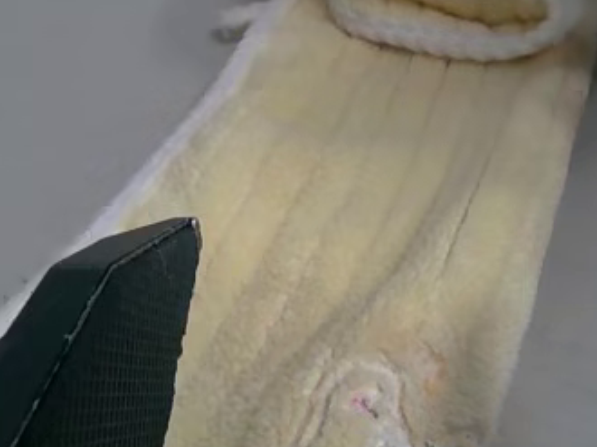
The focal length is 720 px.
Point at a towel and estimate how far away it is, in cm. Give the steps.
Position in the image: (398, 270)
Edge pixels: (133, 181), (534, 293)
Apparent span = sqrt((534 - 133)**2 + (293 - 181)**2) = 416 px
Physical span ~ 10.9 cm
Distance = focal length * physical span / apparent span = 720 * 10.9 / 416 = 18.9 cm
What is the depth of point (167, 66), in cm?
24.5
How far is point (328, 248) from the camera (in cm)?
18.0
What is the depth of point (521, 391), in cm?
15.9
